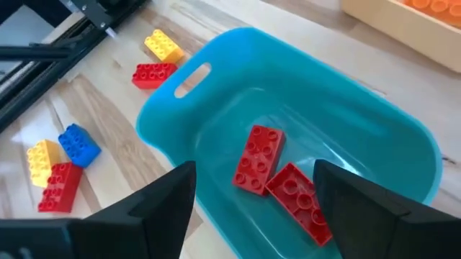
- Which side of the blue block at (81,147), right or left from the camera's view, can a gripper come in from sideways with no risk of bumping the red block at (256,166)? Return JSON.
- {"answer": "left"}
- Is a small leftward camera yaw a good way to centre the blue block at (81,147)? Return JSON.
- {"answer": "yes"}
